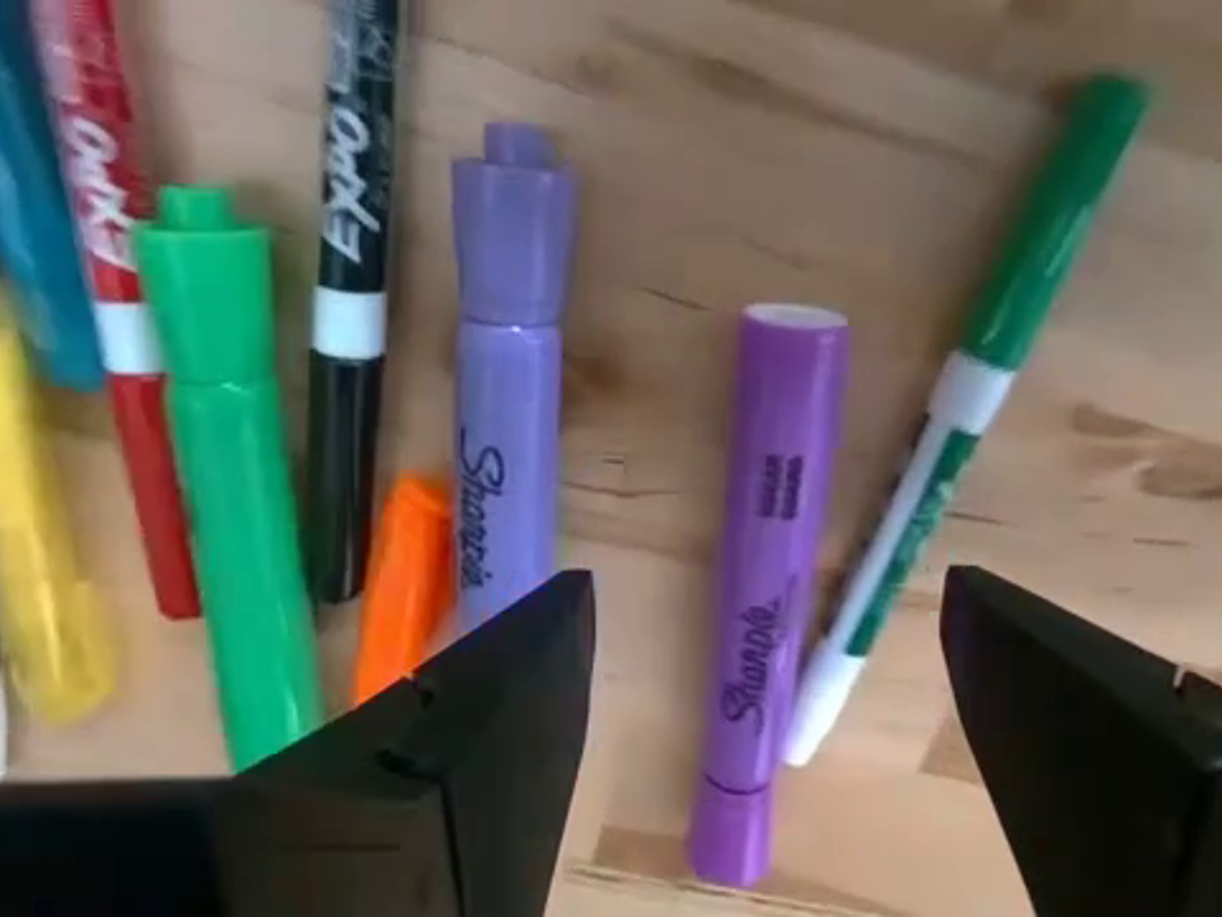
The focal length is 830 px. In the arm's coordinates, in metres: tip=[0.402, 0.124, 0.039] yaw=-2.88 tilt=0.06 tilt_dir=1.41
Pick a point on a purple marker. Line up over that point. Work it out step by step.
Purple marker: at (795, 334)
Going straight down, the gripper lands at: (770, 494)
Offset right in the picture ≈ 0.003 m
Offset up in the picture ≈ 0.027 m
Picture right, in the arm's axes = (cos(yaw), sin(yaw)) = (cos(-2.88), sin(-2.88)) = (-0.966, -0.259)
Picture up, in the arm's axes = (-sin(yaw), cos(yaw)) = (0.259, -0.966)
Move = offset right × picture right + offset up × picture up = 0.003 × (-0.966, -0.259) + 0.027 × (0.259, -0.966) = (0.004, -0.027) m
Target = tip + move = (0.402, 0.124) + (0.004, -0.027) = (0.406, 0.097) m
Length of the move = √(0.004² + (-0.027)²) = 0.027 m
Lined up to begin with (within 0.02 m)? 0.027 ≥ 0.02, so no
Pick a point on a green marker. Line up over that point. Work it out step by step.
Green marker: at (1111, 100)
Going straight down, the gripper lands at: (770, 494)
Offset right in the picture ≈ 0.050 m
Offset up in the picture ≈ 0.061 m
Picture right, in the arm's axes = (cos(yaw), sin(yaw)) = (cos(-2.88), sin(-2.88)) = (-0.966, -0.259)
Picture up, in the arm's axes = (-sin(yaw), cos(yaw)) = (0.259, -0.966)
Move = offset right × picture right + offset up × picture up = 0.050 × (-0.966, -0.259) + 0.061 × (0.259, -0.966) = (-0.033, -0.072) m
Target = tip + move = (0.402, 0.124) + (-0.033, -0.072) = (0.369, 0.052) m
Length of the move = √((-0.033)² + (-0.072)²) = 0.079 m
Lined up to begin with (within 0.02 m)? 0.079 ≥ 0.02, so no
